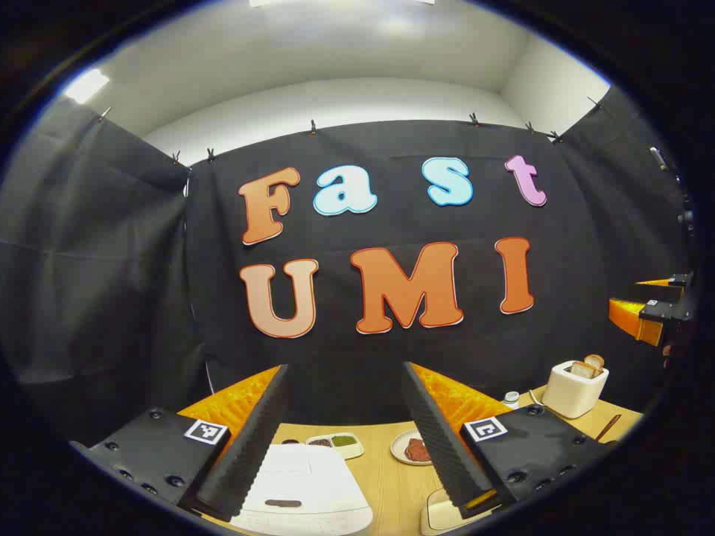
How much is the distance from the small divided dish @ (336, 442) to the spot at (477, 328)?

In the real scene, the small divided dish @ (336, 442) and the spot at (477, 328) are separated by 602 mm, point to point.

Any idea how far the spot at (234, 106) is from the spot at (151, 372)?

The distance from the spot at (234, 106) to the spot at (151, 372) is 1889 mm.

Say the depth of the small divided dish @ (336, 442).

The small divided dish @ (336, 442) appears at a camera distance of 539 mm.

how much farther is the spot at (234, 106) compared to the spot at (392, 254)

The distance from the camera to the spot at (234, 106) exceeds that to the spot at (392, 254) by 390 mm.

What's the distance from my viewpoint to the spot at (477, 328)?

The distance between the lens and the spot at (477, 328) is 677 mm.

